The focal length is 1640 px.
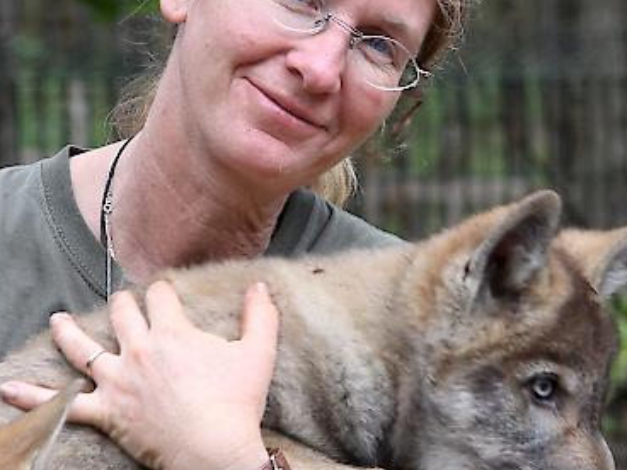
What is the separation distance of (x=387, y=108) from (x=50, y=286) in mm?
868

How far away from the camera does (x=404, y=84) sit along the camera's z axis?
12.8 ft

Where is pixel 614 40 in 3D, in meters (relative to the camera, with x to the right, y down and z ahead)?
(2.08, -1.35, 11.31)

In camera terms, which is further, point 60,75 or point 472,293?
point 60,75

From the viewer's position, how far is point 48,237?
3.71 m

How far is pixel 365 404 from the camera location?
12.0ft

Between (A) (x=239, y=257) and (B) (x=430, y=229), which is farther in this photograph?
(B) (x=430, y=229)

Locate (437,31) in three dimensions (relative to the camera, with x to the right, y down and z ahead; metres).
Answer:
(0.30, -0.49, 3.97)

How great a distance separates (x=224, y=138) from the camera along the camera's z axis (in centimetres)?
358

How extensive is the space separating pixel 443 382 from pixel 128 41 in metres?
1.79

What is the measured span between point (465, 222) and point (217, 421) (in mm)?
1100

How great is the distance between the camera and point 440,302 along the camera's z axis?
3.73 metres

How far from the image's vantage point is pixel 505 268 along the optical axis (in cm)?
373

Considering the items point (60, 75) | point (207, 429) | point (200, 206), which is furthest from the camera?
point (60, 75)

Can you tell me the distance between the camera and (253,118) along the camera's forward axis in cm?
355

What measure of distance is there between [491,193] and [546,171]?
41 centimetres

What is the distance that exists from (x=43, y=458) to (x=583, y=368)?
1325 millimetres

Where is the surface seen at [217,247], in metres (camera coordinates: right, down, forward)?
(-0.23, 0.03, 3.91)

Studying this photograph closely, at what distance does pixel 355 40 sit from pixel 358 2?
0.08 meters

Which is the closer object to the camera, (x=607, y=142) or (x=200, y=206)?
(x=200, y=206)

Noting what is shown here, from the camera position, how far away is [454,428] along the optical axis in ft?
12.1

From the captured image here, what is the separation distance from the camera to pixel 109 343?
3.49 metres

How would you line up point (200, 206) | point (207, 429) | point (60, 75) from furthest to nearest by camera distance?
point (60, 75)
point (200, 206)
point (207, 429)
